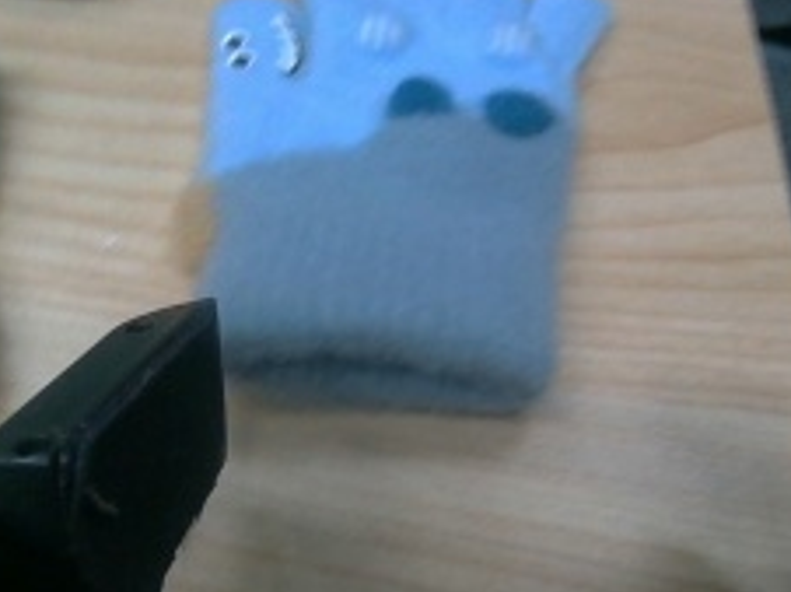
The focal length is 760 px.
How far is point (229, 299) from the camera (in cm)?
11.6
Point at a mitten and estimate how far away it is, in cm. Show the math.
Position in the image: (397, 99)
Edge pixels: (209, 157), (568, 185)
Apparent span = √((568 - 209)² + (185 - 157)²) = 360 px
Actual span ≈ 6.6 cm
Depth = focal length × actual span / apparent span = 760 × 6.6 / 360 = 13.9 cm
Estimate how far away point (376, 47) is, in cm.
16.1
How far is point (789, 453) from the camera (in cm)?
12.5
